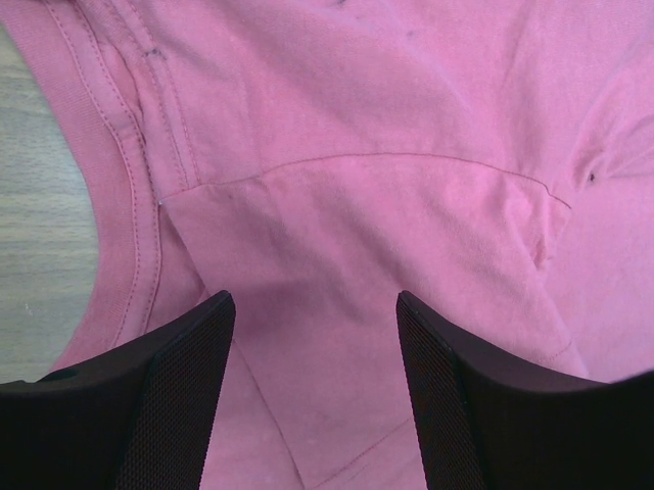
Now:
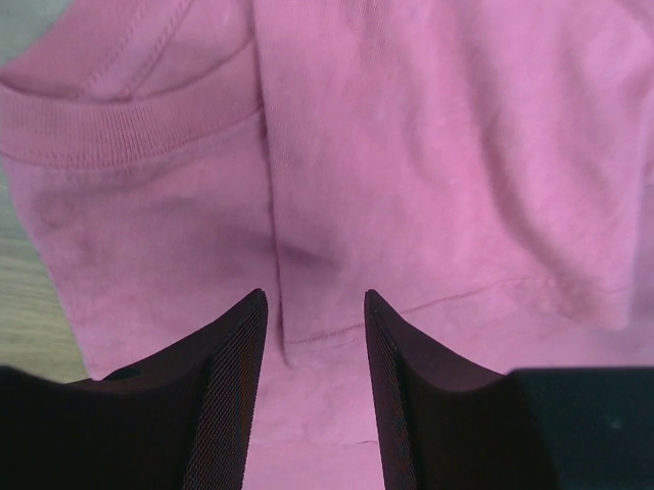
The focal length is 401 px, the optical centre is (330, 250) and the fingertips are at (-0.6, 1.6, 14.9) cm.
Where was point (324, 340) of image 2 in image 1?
[338, 477]
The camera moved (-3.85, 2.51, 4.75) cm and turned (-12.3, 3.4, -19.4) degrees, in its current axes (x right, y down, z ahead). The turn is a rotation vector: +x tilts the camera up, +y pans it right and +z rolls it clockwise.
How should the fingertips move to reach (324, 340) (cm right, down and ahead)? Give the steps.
Match in image 1: (338, 477)
Lens distortion: small
Without the rotation = (338, 477) rotated by (12.3, -3.4, 19.4) degrees = (259, 364)
Disparity in x = 259 − 324 = -65 px
Pixels from centre = 259 − 330 = -71 px
Depth = (focal length × move right − pixels from centre × move ahead) / disparity = (401 × (-3.85) − (-71) × 4.75) / (-65) = (-1543.85 − (-337.25)) / (-65) = -1206.6 / (-65) = 18.6 cm
Right of the camera = (x − centre x) × depth / focal length = (324 − 330) × 18.6 / 401 = -0.3 cm
Down from the camera = (y − centre y) × depth / focal length = (340 − 250) × 18.6 / 401 = 4.2 cm
Offset = (right, down, depth) − fingertips = (-0.3, 4.2, 18.6) − (-0.6, 1.6, 14.9) = (0.3, 2.6, 3.7) cm
Between the fingers? no
